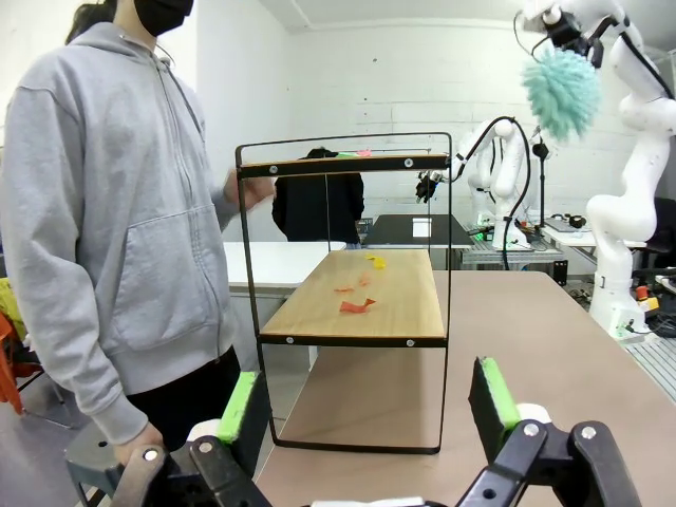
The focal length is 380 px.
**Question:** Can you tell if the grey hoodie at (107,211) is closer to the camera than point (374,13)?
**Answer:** yep

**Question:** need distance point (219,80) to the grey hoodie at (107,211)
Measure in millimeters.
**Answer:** 1998 mm

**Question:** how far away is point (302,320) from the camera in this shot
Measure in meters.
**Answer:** 0.432 m

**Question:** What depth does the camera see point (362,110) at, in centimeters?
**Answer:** 349.4 cm

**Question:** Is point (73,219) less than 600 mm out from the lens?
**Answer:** yep

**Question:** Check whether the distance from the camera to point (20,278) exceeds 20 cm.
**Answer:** yep

